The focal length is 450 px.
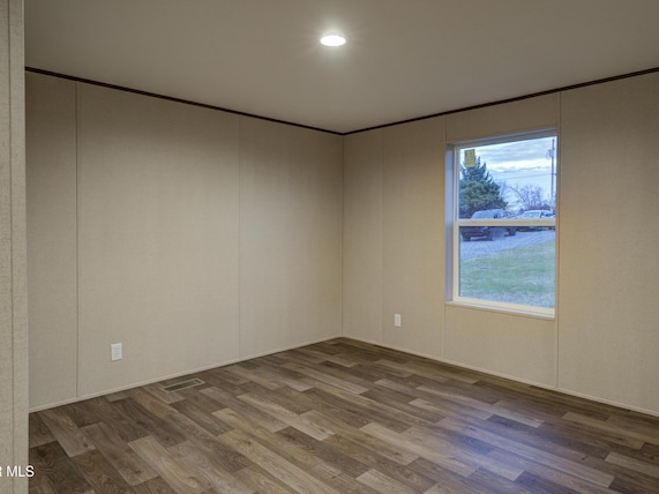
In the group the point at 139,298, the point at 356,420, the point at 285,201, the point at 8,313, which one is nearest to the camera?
the point at 8,313

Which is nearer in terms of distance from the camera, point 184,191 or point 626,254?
point 626,254

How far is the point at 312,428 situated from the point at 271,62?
2.44 m

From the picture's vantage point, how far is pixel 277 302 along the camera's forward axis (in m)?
4.73

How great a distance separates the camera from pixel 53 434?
2.92 meters

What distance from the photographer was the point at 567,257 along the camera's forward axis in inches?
138

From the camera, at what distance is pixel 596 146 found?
3344 mm

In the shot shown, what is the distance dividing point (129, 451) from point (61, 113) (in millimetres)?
2383

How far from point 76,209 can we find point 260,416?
79.3 inches

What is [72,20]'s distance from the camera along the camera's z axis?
2470 millimetres

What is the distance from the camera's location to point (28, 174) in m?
3.23

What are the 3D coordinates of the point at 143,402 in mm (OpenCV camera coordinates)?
(-1384, 1158, 3431)

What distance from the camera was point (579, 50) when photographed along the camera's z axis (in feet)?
9.04

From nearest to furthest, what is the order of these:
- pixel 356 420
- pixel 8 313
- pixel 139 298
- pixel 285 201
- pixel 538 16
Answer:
pixel 8 313
pixel 538 16
pixel 356 420
pixel 139 298
pixel 285 201

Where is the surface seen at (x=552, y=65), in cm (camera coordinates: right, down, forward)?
(150, -122, 302)

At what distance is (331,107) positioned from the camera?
4.16 metres

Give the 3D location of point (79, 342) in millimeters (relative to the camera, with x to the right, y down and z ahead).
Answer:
(-1863, 709, 3440)

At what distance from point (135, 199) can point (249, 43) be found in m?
1.67

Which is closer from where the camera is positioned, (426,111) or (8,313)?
(8,313)

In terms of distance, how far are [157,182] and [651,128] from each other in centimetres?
375

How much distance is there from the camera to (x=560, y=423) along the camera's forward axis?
119 inches

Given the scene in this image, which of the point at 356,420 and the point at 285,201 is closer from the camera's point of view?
the point at 356,420

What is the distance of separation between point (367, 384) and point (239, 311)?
144 centimetres
